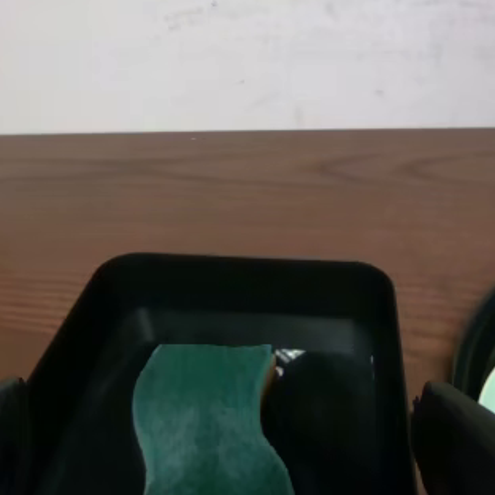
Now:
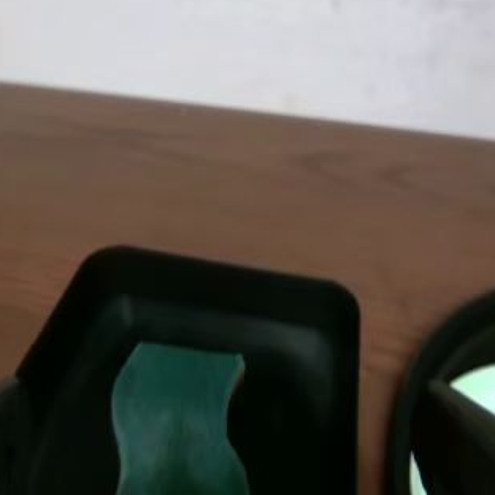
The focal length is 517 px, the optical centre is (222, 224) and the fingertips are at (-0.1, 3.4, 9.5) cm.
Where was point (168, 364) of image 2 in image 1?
[191, 361]
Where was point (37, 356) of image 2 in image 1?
[48, 364]
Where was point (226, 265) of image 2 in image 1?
[245, 260]
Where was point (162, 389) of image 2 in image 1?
[186, 387]
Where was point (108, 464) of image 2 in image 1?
[133, 472]
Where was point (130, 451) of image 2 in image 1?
[155, 453]
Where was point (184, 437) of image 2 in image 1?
[212, 434]
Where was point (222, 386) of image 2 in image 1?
[252, 378]
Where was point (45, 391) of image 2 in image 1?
[61, 404]
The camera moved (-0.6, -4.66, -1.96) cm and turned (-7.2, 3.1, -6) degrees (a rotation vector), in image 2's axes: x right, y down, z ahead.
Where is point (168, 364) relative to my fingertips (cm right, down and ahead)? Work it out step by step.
Match in image 1: (191, 361)
Lens distortion: small
With the camera's turn undone = (191, 361) rotated by (7.2, -3.1, 6) degrees = (153, 289)
Parallax in y = 289 - 364 = -75 px
Pixels from centre = 289 - 224 = 65 px
Depth = (focal length · move down - pixels from centre · move ahead) / parallax = (517 · (-4.66) - 65 · (-1.96)) / (-75) = (-2409.22 - (-127.4)) / (-75) = -2281.82 / (-75) = 30.4 cm
Right of the camera = (x - centre x) · depth / focal length = (168 - 222) · 30.4 / 517 = -3.2 cm
Down from the camera = (y - centre y) · depth / focal length = (364 - 224) · 30.4 / 517 = 8.2 cm
From the fingertips = (right, down, depth) - fingertips = (-3.2, 8.2, 30.4) - (-0.1, 3.4, 9.5) = (-3.1, 4.8, 20.9) cm
Would closing now pinch that exact spot? no
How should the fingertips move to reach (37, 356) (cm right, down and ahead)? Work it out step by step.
Match in image 1: (48, 364)
Lens distortion: small
With the camera's turn undone = (48, 364) rotated by (7.2, -3.1, 6) degrees = (10, 278)
Parallax in y = 278 - 356 = -78 px
Pixels from centre = 278 - 224 = 54 px
Depth = (focal length · move down - pixels from centre · move ahead) / parallax = (517 · (-4.66) - 54 · (-1.96)) / (-78) = (-2409.22 - (-105.84)) / (-78) = -2303.38 / (-78) = 29.5 cm
Right of the camera ≈ -10.7 cm
Down from the camera ≈ 7.6 cm
From the fingertips = (right, down, depth) - fingertips = (-10.7, 7.6, 29.5) - (-0.1, 3.4, 9.5) = (-10.6, 4.2, 20.0) cm
Would closing now pinch that exact spot? no
